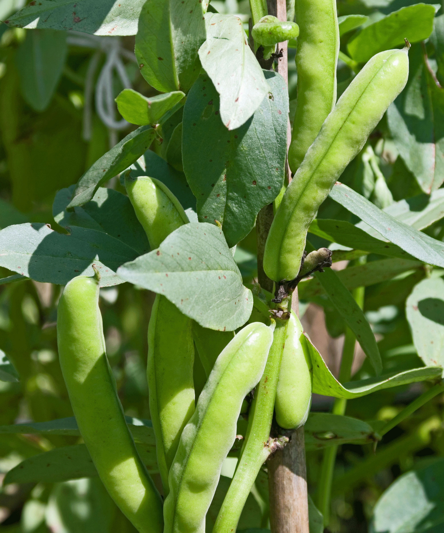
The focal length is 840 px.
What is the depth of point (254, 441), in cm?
38.6
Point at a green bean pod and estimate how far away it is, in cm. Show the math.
Position in the image: (332, 157)
Edge pixels: (266, 274), (405, 47)
Size in the image = sqrt((405 - 266)^2 + (274 - 47)^2) = 266 px
Actual size: about 12.0 cm
Depth = focal length * actual size / size in the image = 840 * 12.0 / 266 = 37.9 cm
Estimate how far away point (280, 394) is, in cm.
39.1
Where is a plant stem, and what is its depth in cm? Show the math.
Position in the image: (338, 410)
Edge pixels: (323, 523), (359, 287)
Size in the image = sqrt((359 - 323)^2 + (523 - 287)^2) = 239 px
Actual size: about 16.8 cm
Depth = focal length * actual size / size in the image = 840 * 16.8 / 239 = 59.0 cm
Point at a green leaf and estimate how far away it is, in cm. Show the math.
Position in the image: (235, 158)
Edge pixels: (228, 245), (265, 71)
Size in the image = sqrt((265 - 228)^2 + (245 - 71)^2) = 178 px
Actual size: about 8.4 cm
Depth = focal length * actual size / size in the image = 840 * 8.4 / 178 = 39.6 cm
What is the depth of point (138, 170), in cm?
46.5
